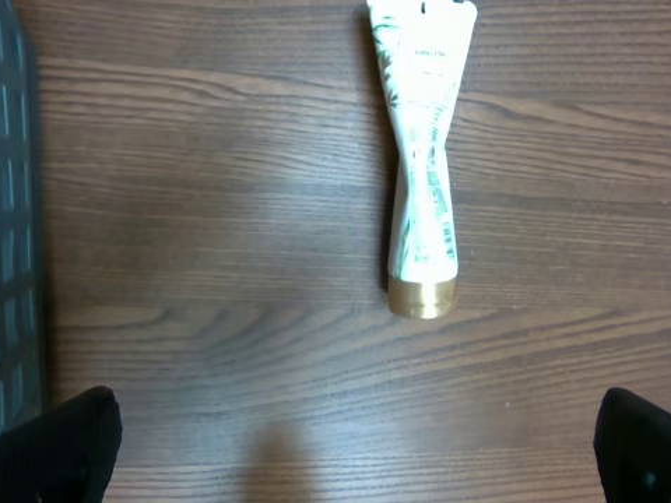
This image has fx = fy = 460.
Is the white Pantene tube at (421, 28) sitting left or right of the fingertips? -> right
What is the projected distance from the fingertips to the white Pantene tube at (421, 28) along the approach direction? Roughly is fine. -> 0.24m
